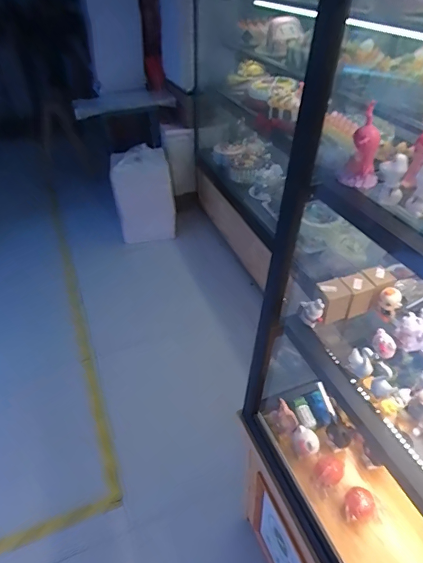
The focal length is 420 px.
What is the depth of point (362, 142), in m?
0.58
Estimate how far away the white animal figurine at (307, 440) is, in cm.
90.3
